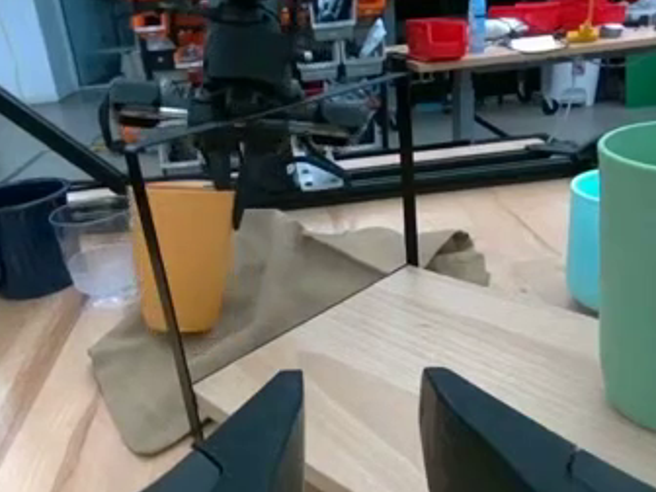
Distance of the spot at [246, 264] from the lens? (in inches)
approx. 20.7 inches
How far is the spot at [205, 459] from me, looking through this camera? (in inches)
approx. 2.7 inches
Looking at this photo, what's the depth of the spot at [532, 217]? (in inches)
approx. 25.3 inches
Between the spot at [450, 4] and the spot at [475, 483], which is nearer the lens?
the spot at [475, 483]
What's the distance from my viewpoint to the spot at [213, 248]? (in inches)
approx. 17.0 inches
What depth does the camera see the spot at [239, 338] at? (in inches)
approx. 17.4 inches
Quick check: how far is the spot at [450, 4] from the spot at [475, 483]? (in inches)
approx. 155.8 inches
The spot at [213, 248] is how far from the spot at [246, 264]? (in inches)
approx. 3.7 inches
